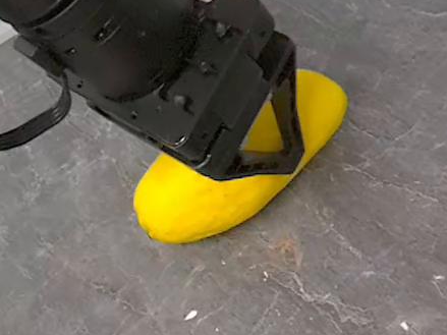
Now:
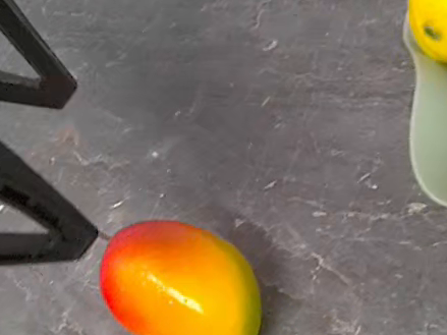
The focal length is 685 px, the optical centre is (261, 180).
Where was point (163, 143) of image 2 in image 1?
[417, 314]
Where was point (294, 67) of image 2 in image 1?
out of view
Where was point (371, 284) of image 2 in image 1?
out of view
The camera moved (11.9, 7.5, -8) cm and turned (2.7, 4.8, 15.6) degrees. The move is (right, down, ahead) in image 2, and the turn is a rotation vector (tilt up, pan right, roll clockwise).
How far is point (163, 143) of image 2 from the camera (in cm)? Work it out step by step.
In image 1: (417, 314)
Lens distortion: small, but non-square pixels can throw off triangulation
Estimated depth ≈ 40.3 cm
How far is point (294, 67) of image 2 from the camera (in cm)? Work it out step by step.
In image 1: out of view, so can't triangulate
Estimated depth ≈ 39.6 cm
